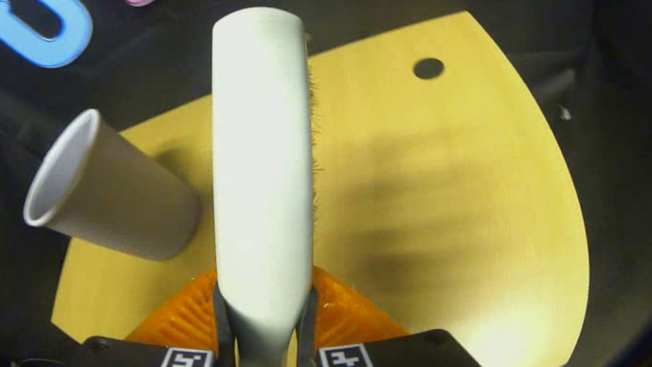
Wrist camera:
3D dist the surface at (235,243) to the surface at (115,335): 51 cm.
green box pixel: No green box visible.
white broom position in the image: (260,155)
